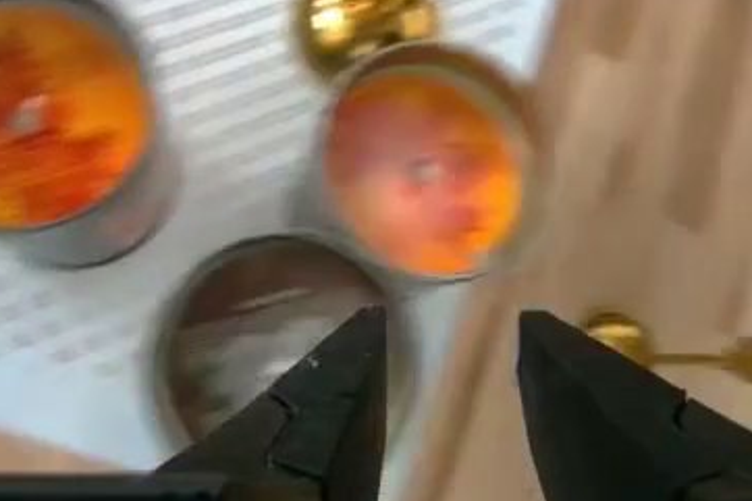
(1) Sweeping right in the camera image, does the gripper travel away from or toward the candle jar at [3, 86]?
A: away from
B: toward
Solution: A
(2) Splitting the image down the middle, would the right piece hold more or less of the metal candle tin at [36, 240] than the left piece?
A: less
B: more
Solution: A
